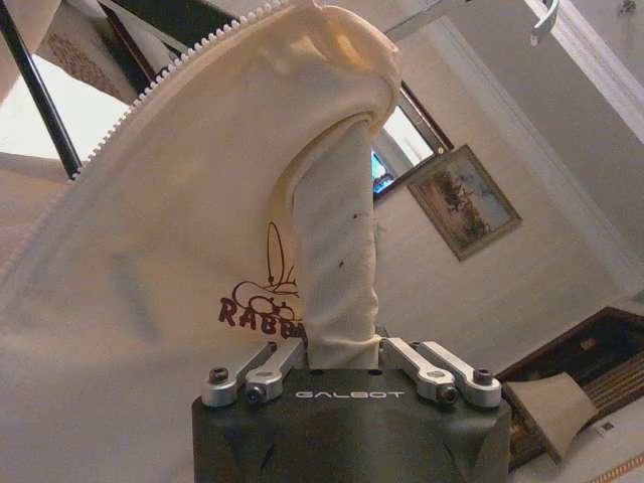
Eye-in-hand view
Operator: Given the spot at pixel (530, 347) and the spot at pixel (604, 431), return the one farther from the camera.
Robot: The spot at pixel (530, 347)
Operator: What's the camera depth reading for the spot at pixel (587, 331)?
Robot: 10.4 feet
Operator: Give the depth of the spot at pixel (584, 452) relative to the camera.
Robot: 6.6 feet
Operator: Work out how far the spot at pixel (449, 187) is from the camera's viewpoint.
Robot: 11.4 feet
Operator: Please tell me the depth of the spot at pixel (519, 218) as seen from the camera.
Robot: 11.0 feet
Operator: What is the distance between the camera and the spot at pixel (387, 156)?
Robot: 11.5 feet
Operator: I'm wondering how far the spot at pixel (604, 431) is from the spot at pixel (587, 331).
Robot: 4.3 feet
